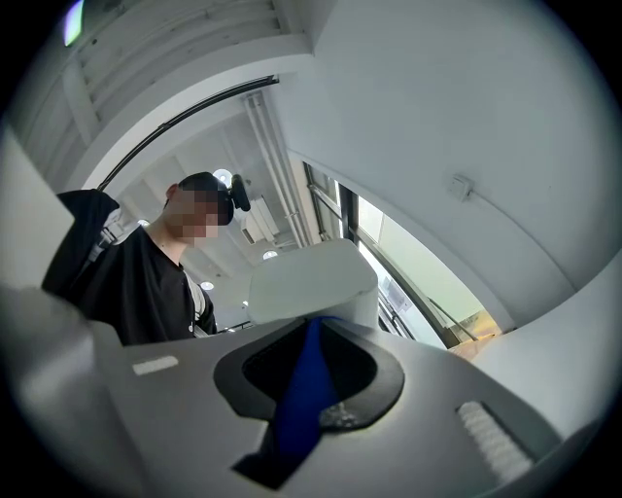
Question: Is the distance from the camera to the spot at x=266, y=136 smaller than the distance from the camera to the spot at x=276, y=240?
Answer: Yes

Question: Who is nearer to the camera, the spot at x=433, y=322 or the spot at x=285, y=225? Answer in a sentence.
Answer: Between the spot at x=433, y=322 and the spot at x=285, y=225, the one more in the foreground is the spot at x=433, y=322.

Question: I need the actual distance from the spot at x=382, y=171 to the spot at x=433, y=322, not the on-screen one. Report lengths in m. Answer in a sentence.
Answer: The spot at x=433, y=322 lies at a distance from the spot at x=382, y=171 of about 1.45 meters.

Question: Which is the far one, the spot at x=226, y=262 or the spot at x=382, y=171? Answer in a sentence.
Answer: For the spot at x=226, y=262 versus the spot at x=382, y=171, the deeper object is the spot at x=226, y=262.

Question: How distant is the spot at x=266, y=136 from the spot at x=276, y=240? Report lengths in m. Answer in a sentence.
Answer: The segment joining the spot at x=276, y=240 and the spot at x=266, y=136 has a length of 3.34 meters.

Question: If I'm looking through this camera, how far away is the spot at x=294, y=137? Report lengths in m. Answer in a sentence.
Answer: Measured from the camera, the spot at x=294, y=137 is 1.94 meters away.

